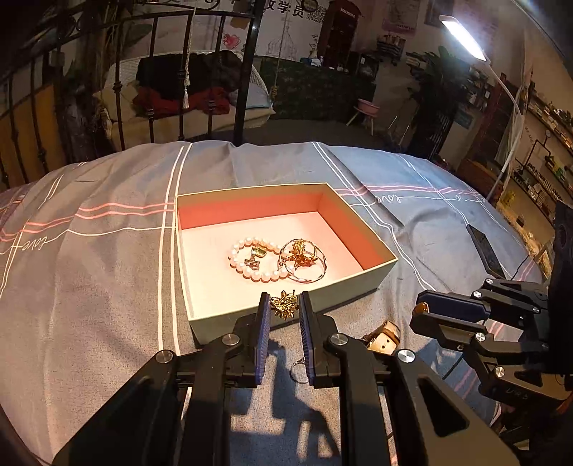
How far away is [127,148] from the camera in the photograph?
0.870 meters

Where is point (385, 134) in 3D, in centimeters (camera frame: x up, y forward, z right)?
(148.3, 256.8, 137.3)

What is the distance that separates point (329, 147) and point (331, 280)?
0.390 metres

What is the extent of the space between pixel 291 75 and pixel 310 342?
2.565 m

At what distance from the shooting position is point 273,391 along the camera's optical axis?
14.0 centimetres

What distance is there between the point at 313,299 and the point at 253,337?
99mm

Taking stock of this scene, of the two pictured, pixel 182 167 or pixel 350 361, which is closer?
pixel 350 361

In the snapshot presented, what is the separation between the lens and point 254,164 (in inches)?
14.76

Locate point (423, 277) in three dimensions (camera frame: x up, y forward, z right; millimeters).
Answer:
(-50, 265, 194)

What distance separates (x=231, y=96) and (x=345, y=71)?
2.202 meters

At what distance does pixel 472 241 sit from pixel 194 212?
0.532 m

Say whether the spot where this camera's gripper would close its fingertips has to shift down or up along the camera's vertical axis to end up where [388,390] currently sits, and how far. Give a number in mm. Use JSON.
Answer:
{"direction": "down", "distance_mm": 21}

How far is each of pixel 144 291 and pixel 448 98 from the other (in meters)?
3.069

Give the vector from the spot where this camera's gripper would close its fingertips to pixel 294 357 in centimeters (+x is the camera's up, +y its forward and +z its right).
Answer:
(-6.1, 3.4, 0.7)

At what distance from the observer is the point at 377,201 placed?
1.195ft

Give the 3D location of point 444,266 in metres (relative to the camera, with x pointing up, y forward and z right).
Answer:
(-0.039, 0.281, 0.249)

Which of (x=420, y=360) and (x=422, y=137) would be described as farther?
(x=422, y=137)

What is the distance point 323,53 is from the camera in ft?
6.770

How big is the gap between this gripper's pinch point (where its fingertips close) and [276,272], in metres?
0.092

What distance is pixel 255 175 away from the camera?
35.4 centimetres

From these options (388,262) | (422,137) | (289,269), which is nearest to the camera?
(388,262)

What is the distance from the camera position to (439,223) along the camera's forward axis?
0.356 metres

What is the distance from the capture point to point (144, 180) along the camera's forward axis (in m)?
0.276

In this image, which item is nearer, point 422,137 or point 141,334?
point 141,334

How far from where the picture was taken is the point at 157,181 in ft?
0.951

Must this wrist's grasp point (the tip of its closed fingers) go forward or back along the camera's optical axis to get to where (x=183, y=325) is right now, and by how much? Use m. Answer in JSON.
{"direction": "forward", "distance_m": 0.035}

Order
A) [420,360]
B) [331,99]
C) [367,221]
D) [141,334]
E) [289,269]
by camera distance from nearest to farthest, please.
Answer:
1. [420,360]
2. [141,334]
3. [289,269]
4. [367,221]
5. [331,99]
